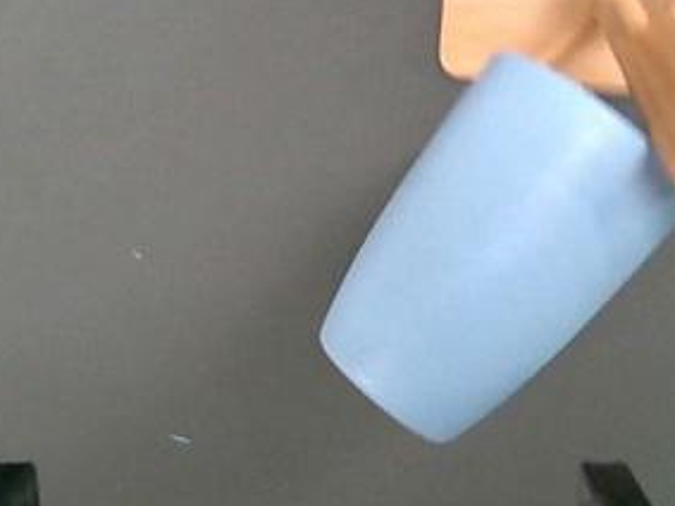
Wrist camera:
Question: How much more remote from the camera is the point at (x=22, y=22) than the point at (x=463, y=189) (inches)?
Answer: I'd say 13.4 inches.

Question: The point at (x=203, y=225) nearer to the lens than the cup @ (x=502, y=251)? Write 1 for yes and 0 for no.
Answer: 0

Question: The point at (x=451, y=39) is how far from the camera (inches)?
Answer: That's 21.8 inches.

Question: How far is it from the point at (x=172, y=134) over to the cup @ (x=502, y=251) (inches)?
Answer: It comes to 16.0 inches.

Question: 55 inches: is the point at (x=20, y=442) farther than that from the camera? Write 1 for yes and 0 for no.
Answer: 0

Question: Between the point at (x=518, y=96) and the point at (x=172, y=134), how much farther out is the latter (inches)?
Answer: Roughly 14.3 inches farther from the camera.

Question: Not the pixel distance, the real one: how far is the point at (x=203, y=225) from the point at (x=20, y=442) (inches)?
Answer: Looks like 10.4 inches.

